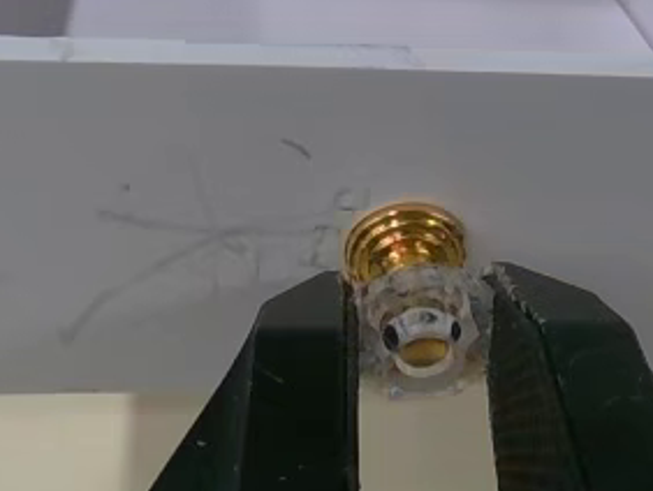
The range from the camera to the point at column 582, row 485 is 6.3 centimeters.
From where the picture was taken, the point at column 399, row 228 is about 9.8 centimeters away.
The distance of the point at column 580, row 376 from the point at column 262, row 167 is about 3.9 centimeters.
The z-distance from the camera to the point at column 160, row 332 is 10.8 centimeters.
